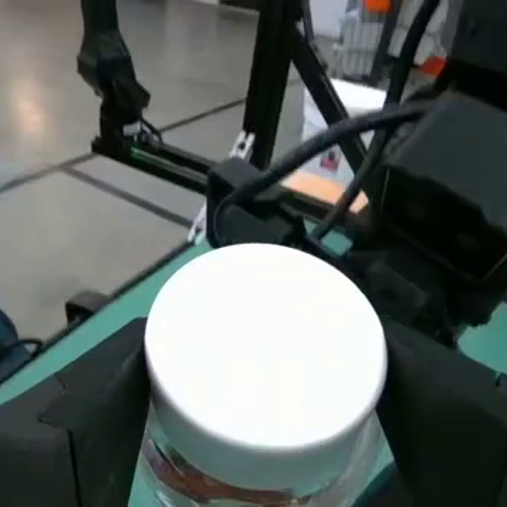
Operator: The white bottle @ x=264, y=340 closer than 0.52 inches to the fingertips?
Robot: No
